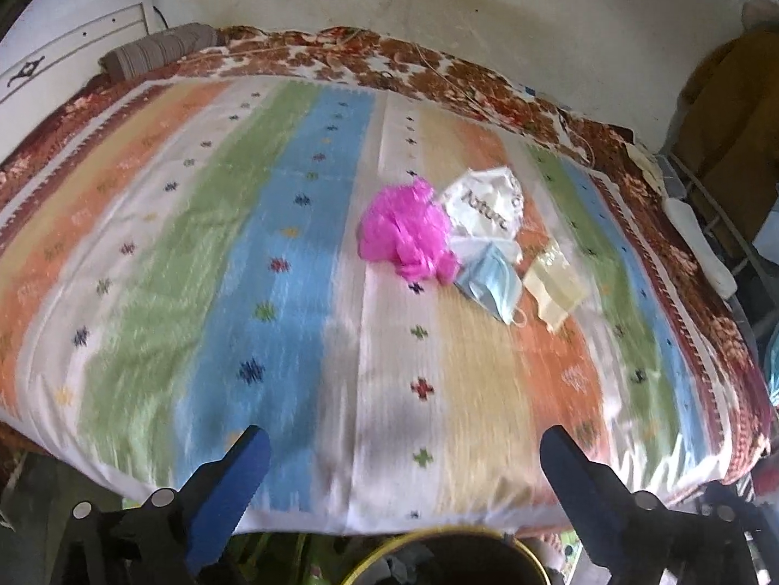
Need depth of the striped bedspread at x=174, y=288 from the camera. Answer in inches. 10.7
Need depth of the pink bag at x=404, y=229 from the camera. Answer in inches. 12.8
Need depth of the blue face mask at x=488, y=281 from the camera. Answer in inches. 13.5
